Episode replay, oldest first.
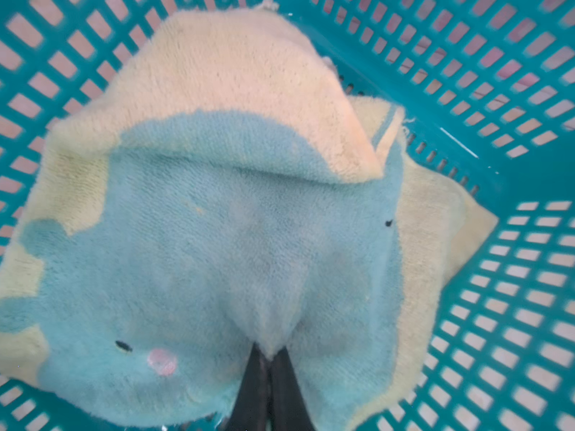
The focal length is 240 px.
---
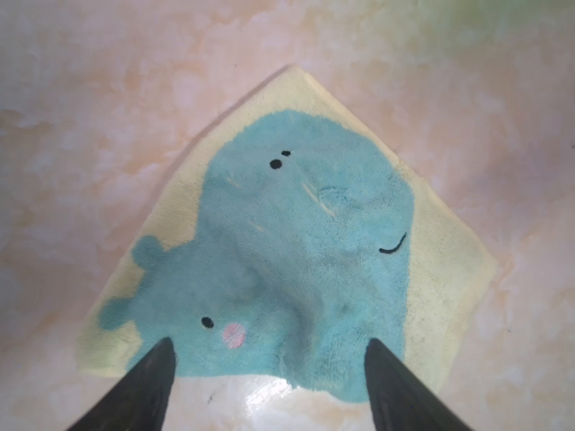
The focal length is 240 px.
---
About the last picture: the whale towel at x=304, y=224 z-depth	15 cm
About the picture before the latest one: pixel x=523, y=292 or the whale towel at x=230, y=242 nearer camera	The whale towel at x=230, y=242
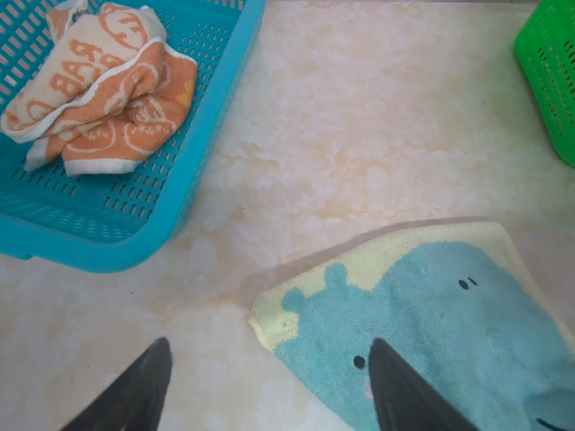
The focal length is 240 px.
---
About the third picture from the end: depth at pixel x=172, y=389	10 cm
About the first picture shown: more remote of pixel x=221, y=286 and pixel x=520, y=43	Pixel x=520, y=43
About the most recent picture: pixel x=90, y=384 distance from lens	18 cm
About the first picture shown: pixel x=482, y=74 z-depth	14 cm
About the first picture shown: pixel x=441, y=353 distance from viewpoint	15 cm
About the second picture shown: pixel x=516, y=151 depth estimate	22 cm
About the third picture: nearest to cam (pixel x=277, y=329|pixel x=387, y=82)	Pixel x=277, y=329
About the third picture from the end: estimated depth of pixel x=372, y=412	13 cm
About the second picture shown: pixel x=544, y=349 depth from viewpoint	21 cm
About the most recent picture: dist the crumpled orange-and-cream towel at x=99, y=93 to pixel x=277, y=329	25 cm
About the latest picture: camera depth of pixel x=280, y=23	32 cm
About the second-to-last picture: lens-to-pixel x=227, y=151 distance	17 cm
